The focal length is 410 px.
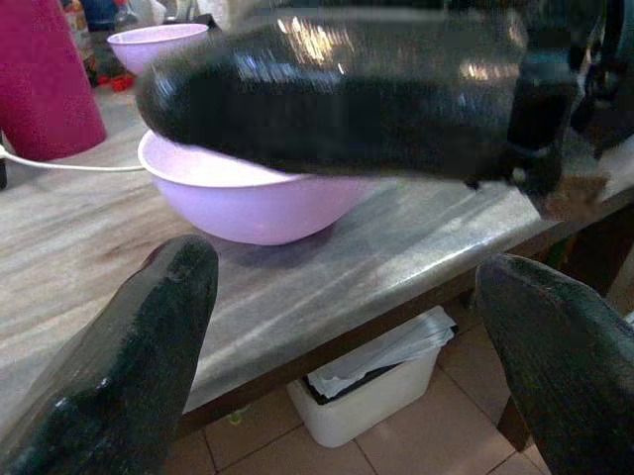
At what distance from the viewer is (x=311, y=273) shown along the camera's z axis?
0.22m

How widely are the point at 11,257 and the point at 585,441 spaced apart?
0.31 m

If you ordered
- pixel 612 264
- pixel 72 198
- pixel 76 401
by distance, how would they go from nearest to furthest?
1. pixel 76 401
2. pixel 72 198
3. pixel 612 264

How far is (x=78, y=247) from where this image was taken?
25.7 centimetres

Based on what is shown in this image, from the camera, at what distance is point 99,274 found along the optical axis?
23.3cm

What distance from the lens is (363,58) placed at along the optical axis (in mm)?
63

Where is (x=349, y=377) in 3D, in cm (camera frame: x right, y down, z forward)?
(5.2, 24.8, 69.4)

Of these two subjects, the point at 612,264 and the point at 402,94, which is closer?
the point at 402,94

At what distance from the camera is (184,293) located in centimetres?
7.8

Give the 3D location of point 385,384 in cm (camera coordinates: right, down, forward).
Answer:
(12.7, 28.6, 76.1)

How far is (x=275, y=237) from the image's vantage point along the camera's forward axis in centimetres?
22.4

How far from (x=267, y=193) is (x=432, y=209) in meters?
0.12

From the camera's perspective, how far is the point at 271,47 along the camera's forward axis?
0.213 ft

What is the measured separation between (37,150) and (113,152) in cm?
6.6

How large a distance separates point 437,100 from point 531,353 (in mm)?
52

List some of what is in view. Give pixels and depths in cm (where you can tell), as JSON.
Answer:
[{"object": "white bin", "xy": [368, 397]}, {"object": "bowl", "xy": [238, 199], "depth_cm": 19.3}]

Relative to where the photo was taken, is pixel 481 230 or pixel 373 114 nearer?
pixel 373 114

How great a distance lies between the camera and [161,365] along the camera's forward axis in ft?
0.22
